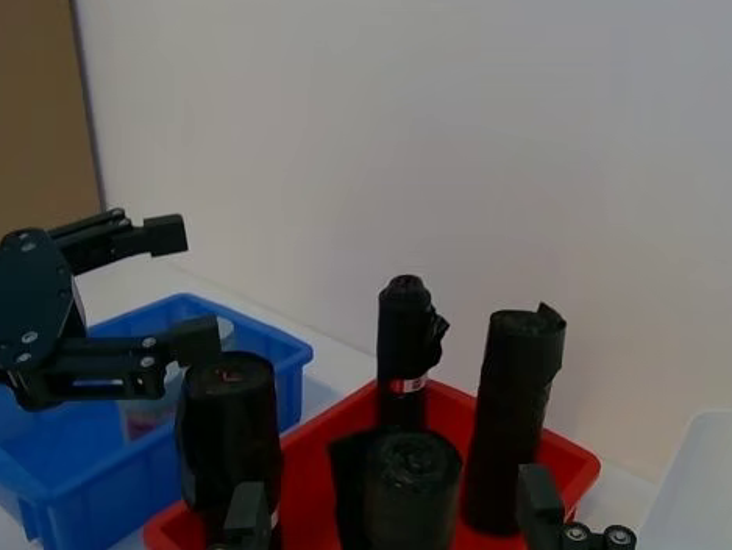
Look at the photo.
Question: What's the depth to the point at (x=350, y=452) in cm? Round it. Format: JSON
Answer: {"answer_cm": 27}

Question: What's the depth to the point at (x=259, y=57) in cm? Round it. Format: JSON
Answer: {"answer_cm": 64}

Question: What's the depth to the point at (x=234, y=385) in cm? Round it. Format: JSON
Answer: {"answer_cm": 31}

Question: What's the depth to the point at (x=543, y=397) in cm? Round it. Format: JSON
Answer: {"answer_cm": 39}

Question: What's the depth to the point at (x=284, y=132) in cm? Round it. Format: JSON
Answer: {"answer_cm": 64}

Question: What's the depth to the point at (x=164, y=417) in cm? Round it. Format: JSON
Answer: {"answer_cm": 46}

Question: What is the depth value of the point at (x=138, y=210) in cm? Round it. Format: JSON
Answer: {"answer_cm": 86}

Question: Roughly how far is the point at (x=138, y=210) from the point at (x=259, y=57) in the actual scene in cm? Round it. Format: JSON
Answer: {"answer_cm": 33}

